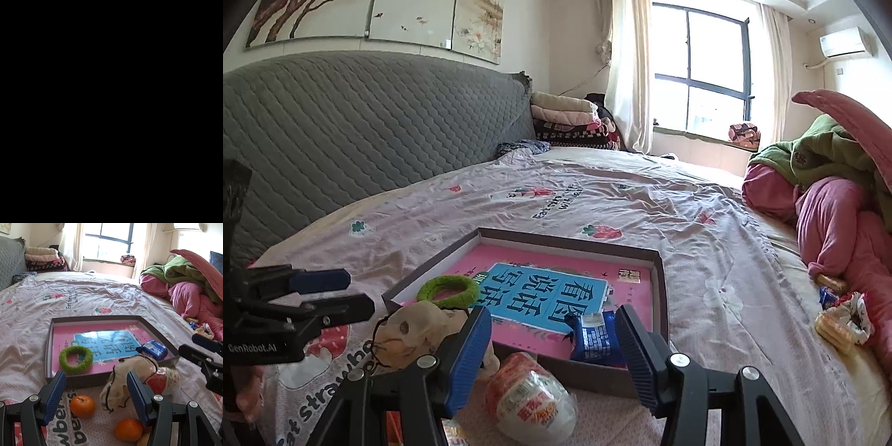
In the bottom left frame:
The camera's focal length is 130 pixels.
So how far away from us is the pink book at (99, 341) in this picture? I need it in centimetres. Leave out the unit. 32.3
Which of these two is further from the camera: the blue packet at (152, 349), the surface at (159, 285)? surface at (159, 285)
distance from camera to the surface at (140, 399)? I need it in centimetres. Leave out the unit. 7.6
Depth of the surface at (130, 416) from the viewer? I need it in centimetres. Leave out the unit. 16.9
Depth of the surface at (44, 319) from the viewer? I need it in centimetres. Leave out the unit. 37.4
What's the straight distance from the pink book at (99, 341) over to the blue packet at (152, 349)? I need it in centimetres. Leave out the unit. 13.5
